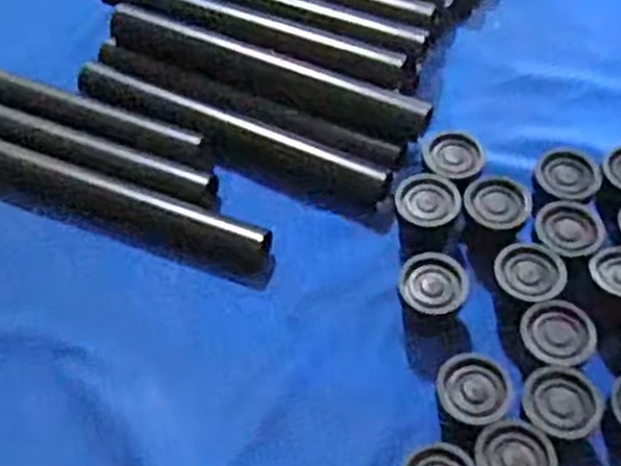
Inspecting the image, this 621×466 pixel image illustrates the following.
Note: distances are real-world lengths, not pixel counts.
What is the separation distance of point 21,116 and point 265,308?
0.203 meters

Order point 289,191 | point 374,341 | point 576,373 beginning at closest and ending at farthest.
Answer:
point 576,373
point 374,341
point 289,191

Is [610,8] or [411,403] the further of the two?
[610,8]

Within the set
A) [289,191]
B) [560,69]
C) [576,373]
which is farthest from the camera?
[560,69]

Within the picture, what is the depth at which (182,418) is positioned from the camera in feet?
1.350

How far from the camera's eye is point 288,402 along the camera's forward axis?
418 millimetres

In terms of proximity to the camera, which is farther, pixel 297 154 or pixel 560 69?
pixel 560 69

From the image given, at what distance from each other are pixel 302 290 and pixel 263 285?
0.023 m

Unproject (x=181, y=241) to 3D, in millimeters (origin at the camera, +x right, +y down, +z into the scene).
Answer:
(-74, 5, 460)

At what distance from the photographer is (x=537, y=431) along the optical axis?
37.5 cm

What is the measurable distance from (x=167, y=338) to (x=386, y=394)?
0.121 metres

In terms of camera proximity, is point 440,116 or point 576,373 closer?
point 576,373

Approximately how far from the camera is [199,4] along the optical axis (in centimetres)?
53.4

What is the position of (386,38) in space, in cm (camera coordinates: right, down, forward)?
(4.7, -12.2, 50.4)

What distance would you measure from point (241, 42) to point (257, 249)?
0.485ft

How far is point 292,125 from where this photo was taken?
0.502 metres

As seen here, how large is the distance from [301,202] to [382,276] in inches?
2.67

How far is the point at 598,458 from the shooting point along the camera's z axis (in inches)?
15.75

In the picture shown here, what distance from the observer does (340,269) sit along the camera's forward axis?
0.457m

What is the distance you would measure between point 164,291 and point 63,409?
0.083 metres

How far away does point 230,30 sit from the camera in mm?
521

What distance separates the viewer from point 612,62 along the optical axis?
1.810ft

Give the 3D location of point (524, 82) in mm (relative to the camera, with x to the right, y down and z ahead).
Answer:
(142, -100, 542)
